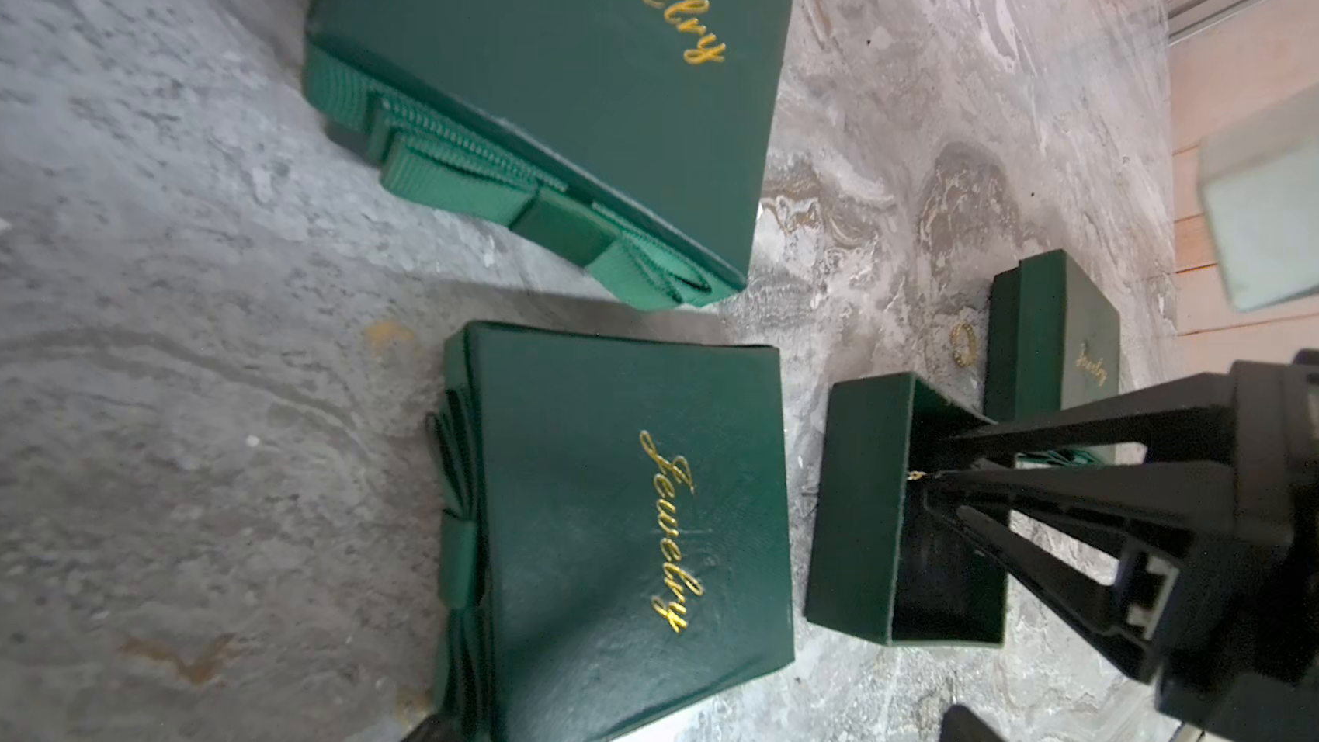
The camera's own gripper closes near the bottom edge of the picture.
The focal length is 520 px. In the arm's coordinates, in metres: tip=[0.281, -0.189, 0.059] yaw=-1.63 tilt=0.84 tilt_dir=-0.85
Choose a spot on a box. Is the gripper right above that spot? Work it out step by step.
Box: pixel (611, 448)
Spot straight below the gripper: (632, 693)
Gap right in the image ≈ -0.007 m
Gap up in the image ≈ 0.050 m
Image right, in the arm's axes = (cos(yaw), sin(yaw)) = (cos(-1.63), sin(-1.63)) = (-0.059, -0.998)
Image up, in the arm's axes = (-sin(yaw), cos(yaw)) = (0.998, -0.059)
Move = gap right × image right + gap up × image up = -0.007 × (-0.059, -0.998) + 0.050 × (0.998, -0.059) = (0.050, 0.004) m
New position = tip + move = (0.281, -0.189) + (0.050, 0.004) = (0.331, -0.185) m
Length of the move = √(0.050² + 0.004²) = 0.050 m
Lined up (within 0.02 m)? 0.050 ≥ 0.02, so no
